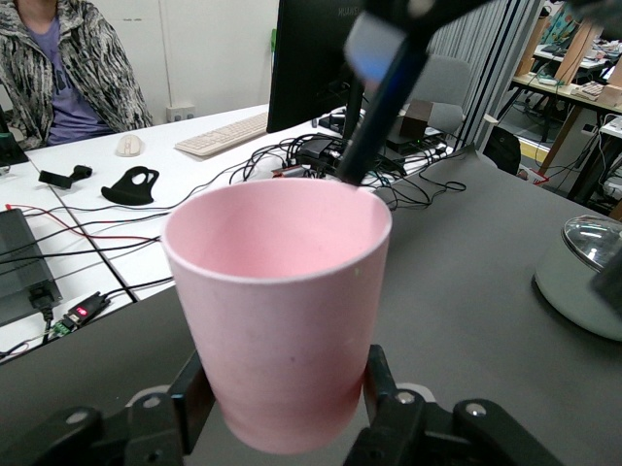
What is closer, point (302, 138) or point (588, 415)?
point (588, 415)

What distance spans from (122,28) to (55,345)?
1932 millimetres

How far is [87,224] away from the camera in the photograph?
81.0cm

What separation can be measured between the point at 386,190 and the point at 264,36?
78.04 inches

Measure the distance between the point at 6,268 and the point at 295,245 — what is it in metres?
0.677

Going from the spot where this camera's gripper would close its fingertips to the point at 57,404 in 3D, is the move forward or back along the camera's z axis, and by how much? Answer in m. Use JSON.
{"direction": "forward", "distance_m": 0.343}

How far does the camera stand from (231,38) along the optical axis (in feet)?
7.755

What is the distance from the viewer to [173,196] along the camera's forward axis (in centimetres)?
93.4

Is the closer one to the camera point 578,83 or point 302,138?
point 302,138

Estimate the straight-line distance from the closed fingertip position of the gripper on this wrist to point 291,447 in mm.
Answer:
37

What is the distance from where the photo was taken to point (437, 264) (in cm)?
83.4

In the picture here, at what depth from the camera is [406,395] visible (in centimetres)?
11.5

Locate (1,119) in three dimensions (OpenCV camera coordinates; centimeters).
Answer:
(-79.9, -30.0, 95.5)

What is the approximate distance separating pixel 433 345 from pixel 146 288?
528mm

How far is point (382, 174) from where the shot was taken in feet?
3.683

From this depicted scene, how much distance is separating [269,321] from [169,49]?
8.068ft

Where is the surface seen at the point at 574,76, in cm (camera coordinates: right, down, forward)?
(161.9, -100.0, 231.8)

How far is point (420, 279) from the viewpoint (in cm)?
79.0

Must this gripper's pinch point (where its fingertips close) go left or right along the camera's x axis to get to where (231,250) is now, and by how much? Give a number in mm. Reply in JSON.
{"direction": "left", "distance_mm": 22}

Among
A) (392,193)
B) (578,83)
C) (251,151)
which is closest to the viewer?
(392,193)

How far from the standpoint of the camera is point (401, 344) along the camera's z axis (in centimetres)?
65.2

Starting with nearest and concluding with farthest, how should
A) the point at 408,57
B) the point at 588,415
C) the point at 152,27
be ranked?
1. the point at 408,57
2. the point at 588,415
3. the point at 152,27

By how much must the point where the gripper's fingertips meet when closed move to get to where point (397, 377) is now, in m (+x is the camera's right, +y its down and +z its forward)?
(0.144, 0.162, 0.436)

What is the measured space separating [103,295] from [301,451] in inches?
24.98

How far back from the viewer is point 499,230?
3.188 feet

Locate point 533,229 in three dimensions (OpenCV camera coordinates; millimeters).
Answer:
(583, -20, 996)

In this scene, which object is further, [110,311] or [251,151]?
[251,151]
